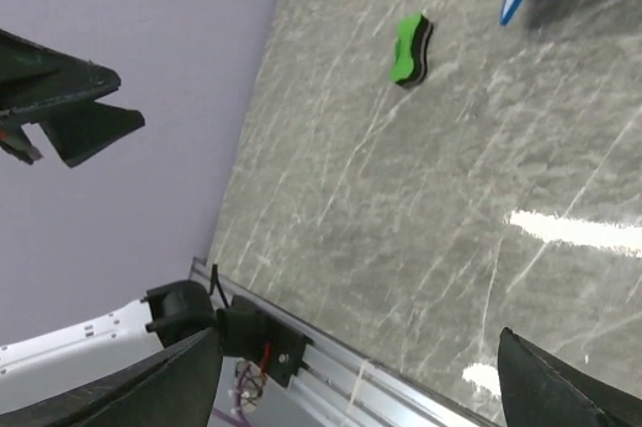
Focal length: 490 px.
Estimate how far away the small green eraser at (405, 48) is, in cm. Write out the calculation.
True size ≈ 3.7 cm
Edge pixels: (394, 47), (427, 52)
Size in pixels = √((427 − 394)² + (52 − 47)²) = 33 px
Depth = focal length × true size / size in pixels = 490 × 3.7 / 33 = 54.9 cm
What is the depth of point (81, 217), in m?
0.748
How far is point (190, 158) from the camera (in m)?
0.824
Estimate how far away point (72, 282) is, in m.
0.762
